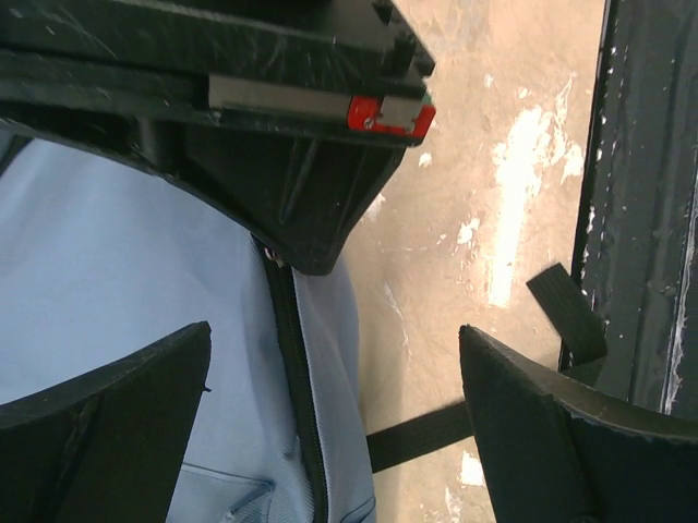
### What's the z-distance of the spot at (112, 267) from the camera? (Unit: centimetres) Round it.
22 cm.

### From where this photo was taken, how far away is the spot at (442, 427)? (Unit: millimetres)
296 mm.

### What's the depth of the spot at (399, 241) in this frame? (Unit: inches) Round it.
12 in.

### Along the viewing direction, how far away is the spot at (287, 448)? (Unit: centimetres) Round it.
21 cm.

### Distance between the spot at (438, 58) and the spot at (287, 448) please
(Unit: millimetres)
274 mm.

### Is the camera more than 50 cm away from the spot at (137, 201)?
No.

